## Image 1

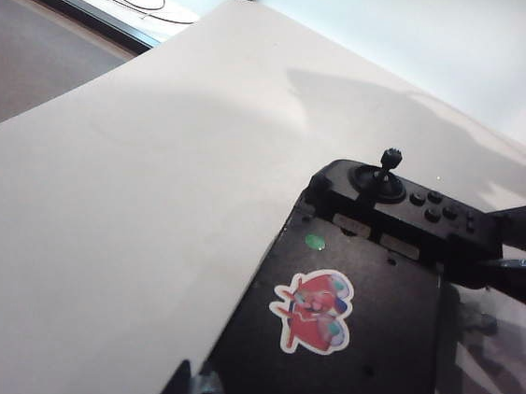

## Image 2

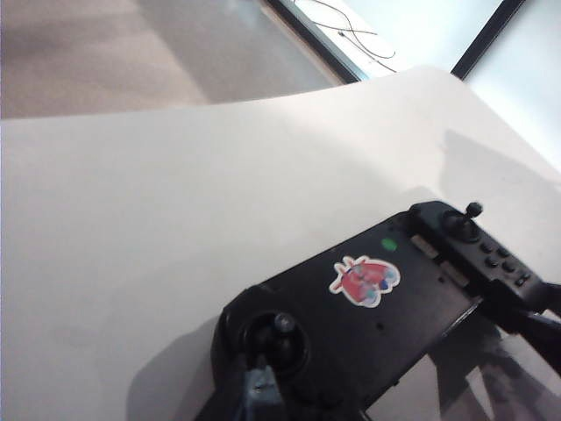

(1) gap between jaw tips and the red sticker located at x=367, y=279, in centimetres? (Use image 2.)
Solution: 16.1
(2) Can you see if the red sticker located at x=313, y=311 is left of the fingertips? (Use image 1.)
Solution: No.
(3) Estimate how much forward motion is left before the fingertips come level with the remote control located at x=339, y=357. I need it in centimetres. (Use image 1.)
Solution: 5.2
